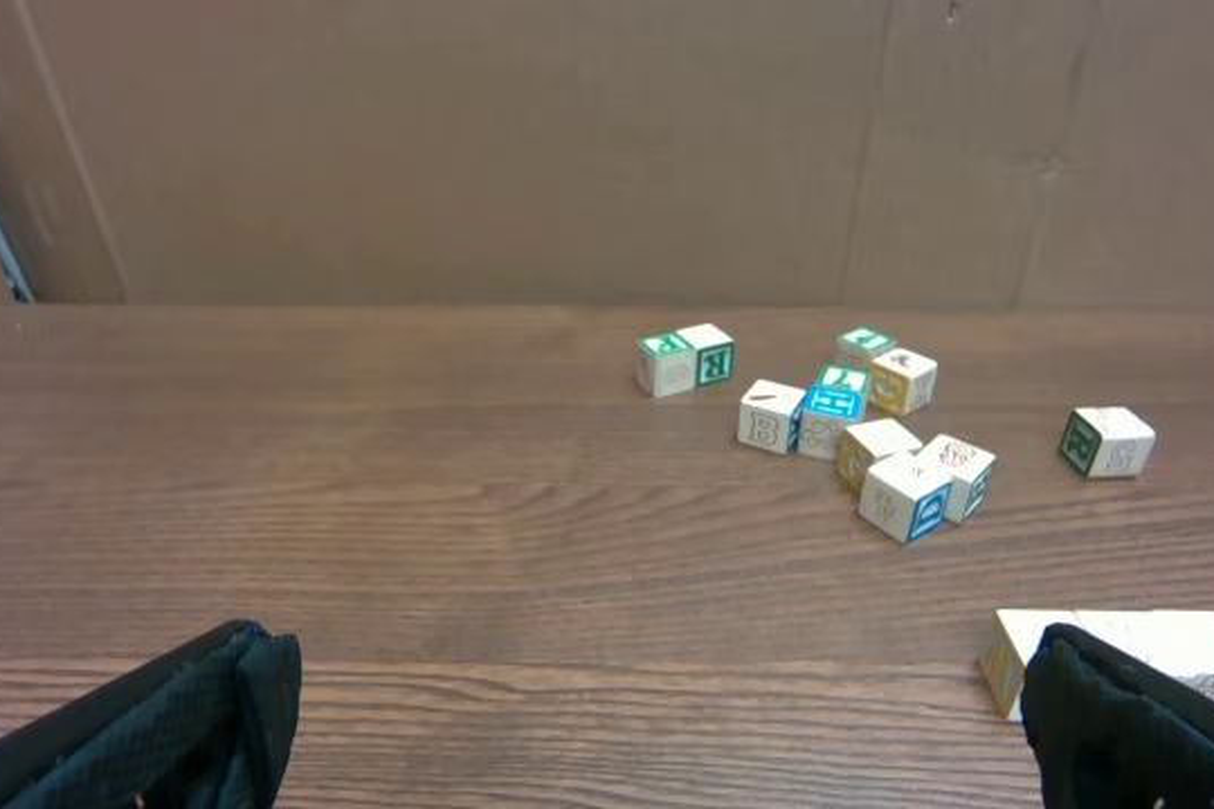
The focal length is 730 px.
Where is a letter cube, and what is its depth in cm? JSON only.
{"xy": [909, 484], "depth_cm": 34.9}
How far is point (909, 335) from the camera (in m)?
0.56
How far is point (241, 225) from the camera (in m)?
0.62
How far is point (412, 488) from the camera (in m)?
0.40
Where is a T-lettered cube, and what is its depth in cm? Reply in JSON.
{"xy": [1109, 439], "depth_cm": 38.6}
